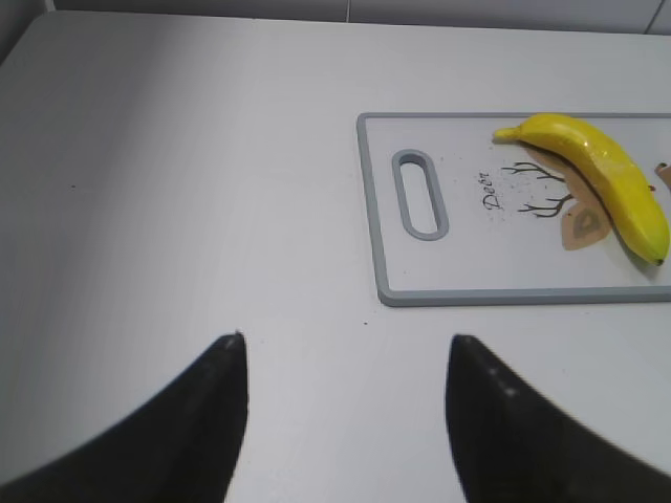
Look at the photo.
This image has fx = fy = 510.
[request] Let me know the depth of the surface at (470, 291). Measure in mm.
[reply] Somewhere near 398 mm.
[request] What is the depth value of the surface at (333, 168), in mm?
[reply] About 485 mm from the camera.
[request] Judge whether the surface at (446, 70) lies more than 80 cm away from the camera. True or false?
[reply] False
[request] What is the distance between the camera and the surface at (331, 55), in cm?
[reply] I'd estimate 60.4 cm.
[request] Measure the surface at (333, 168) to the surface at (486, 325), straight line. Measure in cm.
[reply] Somewhere around 20.1 cm.
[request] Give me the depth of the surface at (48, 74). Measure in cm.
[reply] That's 55.2 cm.
